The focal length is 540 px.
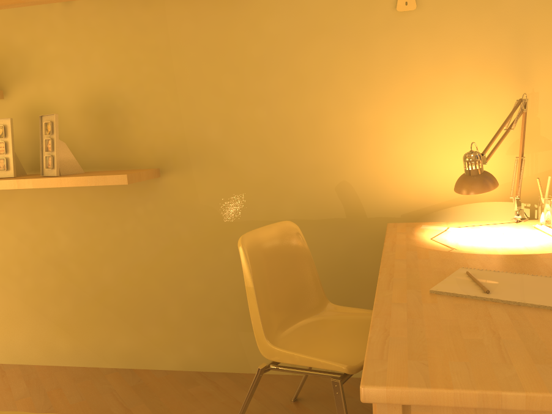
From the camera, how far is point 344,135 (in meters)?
2.26

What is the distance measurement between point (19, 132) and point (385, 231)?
1.77 metres

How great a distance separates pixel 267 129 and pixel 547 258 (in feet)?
4.10

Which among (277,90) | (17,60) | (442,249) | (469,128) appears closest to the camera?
(442,249)

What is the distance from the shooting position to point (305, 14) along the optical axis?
222cm

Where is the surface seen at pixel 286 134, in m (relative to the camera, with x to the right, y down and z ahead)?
(0.04, -0.31, 2.32)

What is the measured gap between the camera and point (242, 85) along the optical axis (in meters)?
2.33

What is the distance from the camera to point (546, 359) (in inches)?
34.3

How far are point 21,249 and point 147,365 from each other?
0.85 metres

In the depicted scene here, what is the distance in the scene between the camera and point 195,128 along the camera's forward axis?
7.89ft

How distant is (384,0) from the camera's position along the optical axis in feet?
7.04

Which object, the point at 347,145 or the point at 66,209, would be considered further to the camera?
the point at 66,209

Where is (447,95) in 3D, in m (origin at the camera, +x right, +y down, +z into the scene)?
(0.68, -0.44, 2.15)

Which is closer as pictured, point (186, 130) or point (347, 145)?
point (347, 145)

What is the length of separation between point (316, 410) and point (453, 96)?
136 centimetres

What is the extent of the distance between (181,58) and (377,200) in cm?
104

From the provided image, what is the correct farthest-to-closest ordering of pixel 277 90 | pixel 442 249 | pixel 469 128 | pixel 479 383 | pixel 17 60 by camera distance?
pixel 17 60, pixel 277 90, pixel 469 128, pixel 442 249, pixel 479 383

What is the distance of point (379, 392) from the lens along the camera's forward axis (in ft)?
2.70

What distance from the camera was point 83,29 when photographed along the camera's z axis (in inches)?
96.7

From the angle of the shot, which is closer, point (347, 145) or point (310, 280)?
point (310, 280)

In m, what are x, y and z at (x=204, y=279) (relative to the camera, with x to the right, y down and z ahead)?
(-0.33, 0.34, 2.51)

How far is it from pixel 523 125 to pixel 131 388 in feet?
6.53

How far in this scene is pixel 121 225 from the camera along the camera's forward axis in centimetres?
256
